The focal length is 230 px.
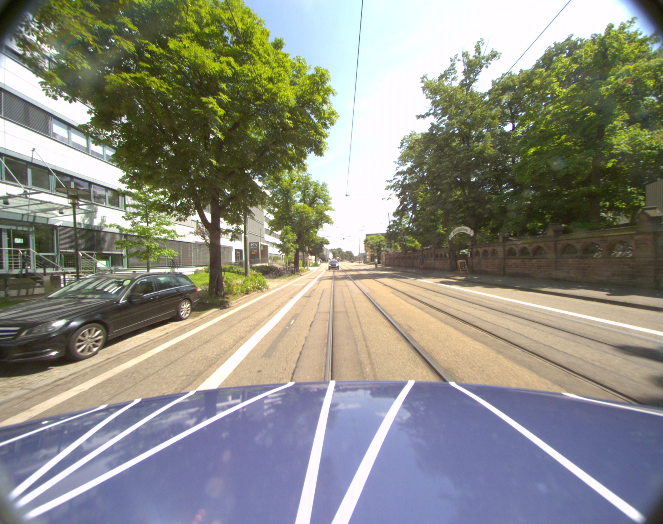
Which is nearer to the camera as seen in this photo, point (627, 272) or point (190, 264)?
point (627, 272)

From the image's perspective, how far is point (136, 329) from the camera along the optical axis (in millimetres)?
5241

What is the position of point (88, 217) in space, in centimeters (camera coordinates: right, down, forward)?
(-1531, -295, 1457)

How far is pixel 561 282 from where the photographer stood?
1118 centimetres

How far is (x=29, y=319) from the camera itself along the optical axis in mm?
3952

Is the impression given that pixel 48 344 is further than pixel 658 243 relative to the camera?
No

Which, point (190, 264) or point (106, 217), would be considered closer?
point (106, 217)

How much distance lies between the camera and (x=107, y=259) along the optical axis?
15.9m

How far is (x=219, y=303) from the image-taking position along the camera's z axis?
938 centimetres

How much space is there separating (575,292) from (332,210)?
22.4 metres

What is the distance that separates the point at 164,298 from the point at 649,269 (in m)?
15.4

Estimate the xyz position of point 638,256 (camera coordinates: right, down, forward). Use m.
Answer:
(10.80, -0.29, 8.24)

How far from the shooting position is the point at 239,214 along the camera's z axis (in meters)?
10.9

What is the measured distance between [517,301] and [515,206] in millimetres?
11708

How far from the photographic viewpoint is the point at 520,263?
13.6m

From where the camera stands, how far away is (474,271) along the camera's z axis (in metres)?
18.2

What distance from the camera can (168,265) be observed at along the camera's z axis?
2176cm

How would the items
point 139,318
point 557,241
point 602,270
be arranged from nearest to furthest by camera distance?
1. point 139,318
2. point 602,270
3. point 557,241

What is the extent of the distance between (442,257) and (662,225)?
14712 millimetres

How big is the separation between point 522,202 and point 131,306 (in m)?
21.3

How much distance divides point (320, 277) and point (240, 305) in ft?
45.9

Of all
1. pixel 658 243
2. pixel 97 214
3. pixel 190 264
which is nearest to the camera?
pixel 658 243

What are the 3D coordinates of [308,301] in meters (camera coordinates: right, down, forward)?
(-1.00, 1.52, 9.56)
